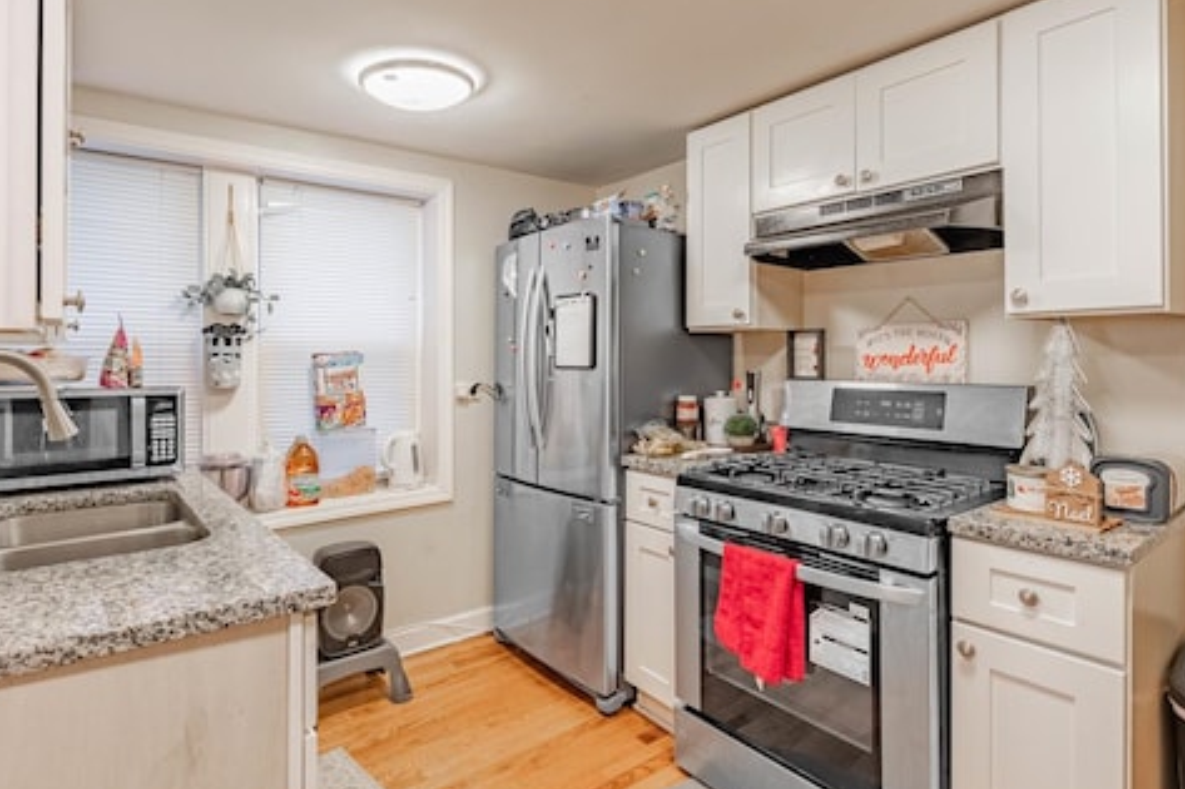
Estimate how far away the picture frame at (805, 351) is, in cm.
265.0
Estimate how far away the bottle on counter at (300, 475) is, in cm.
293.0
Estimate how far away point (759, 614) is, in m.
1.902
